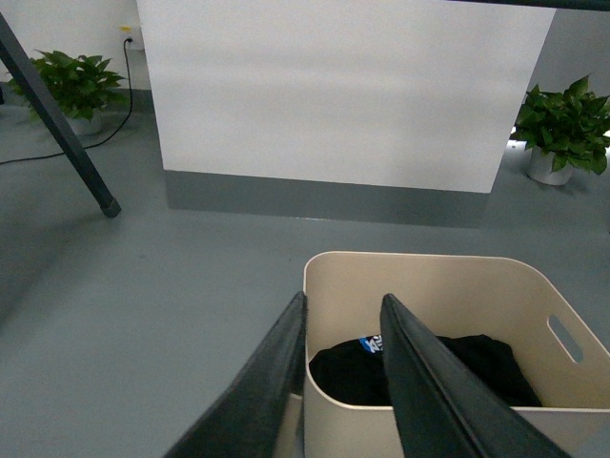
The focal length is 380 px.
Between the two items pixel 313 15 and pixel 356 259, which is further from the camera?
pixel 313 15

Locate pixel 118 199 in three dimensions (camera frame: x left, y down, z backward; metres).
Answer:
(0.558, -0.104, -1.136)

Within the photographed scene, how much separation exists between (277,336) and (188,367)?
25.85 inches

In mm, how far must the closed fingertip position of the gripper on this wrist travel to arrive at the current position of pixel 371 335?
614

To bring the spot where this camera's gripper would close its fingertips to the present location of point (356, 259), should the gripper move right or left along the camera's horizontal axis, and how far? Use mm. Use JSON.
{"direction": "right", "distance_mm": 70}

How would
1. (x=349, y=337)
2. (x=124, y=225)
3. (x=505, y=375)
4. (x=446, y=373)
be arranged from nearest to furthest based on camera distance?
(x=446, y=373) → (x=505, y=375) → (x=349, y=337) → (x=124, y=225)

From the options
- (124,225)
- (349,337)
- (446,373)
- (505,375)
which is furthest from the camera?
(124,225)

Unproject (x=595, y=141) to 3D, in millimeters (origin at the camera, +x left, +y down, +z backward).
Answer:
(-987, -315, -1279)

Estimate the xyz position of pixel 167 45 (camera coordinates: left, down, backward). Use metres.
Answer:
(0.306, -0.421, -0.840)

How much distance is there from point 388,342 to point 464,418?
3.1cm

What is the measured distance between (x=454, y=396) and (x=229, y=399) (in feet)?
0.126

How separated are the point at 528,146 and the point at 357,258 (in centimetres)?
115.0

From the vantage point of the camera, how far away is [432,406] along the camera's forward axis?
6.9 cm

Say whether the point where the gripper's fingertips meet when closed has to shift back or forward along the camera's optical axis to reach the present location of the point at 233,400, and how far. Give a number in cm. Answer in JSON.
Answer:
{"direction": "back", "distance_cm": 3.9}

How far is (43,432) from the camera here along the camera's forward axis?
562 mm

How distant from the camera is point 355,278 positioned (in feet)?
1.993

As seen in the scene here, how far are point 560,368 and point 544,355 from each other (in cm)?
3.3

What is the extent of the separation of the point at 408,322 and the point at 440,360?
0.013 metres

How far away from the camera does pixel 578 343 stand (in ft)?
1.608

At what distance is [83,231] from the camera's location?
99.1 cm

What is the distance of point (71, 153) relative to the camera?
2.788 ft

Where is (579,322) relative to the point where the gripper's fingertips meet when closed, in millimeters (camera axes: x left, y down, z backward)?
(-347, 96, -386)

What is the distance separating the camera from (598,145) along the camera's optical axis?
1277 millimetres

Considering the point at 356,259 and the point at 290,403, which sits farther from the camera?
the point at 356,259

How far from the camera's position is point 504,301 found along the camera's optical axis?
61.4 cm

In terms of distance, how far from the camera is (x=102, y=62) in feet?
4.683
